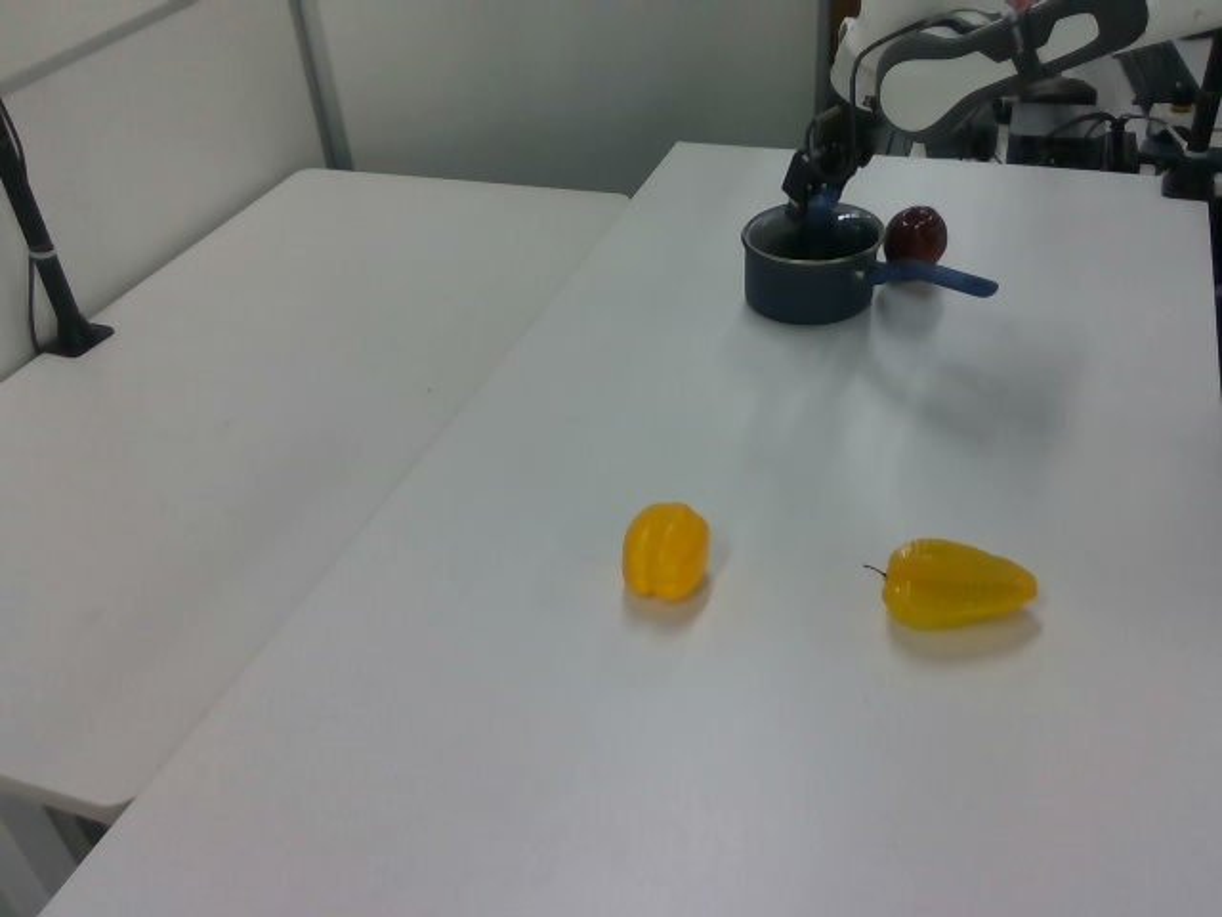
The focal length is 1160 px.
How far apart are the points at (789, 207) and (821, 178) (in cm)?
5.7
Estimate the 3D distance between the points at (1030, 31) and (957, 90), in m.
0.081
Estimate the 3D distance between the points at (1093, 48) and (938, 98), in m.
0.139
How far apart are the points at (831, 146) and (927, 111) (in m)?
0.216
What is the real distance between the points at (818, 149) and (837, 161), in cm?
3.1
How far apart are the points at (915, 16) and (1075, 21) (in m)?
0.198
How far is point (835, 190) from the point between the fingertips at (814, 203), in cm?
3.6
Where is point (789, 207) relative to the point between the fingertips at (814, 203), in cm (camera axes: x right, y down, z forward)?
-3.5, 1.2, -3.5
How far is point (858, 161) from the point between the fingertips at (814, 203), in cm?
7.5
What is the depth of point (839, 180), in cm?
140.9
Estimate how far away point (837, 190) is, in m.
1.419
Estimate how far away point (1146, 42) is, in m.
0.985
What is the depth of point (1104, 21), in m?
0.971
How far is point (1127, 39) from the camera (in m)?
0.974
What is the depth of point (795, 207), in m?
1.367
